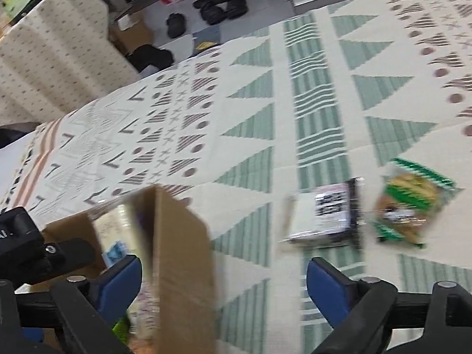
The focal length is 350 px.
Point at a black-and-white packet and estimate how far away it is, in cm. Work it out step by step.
Location: (327, 218)
Opposite edges: (321, 186), (321, 245)
Size in pixels = 245 - 186 = 59 px
Actual size ≈ 5.2 cm
Distance from the camera = focal length × actual size / size in pixels = 350 × 5.2 / 59 = 30.8 cm
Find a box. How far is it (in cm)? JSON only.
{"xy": [185, 258], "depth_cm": 27.4}
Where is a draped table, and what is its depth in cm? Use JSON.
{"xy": [34, 64], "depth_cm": 81.5}
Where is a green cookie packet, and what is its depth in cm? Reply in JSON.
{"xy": [409, 203], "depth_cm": 25.7}
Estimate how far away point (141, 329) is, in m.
0.257
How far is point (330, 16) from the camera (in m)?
0.519
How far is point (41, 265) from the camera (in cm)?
13.1
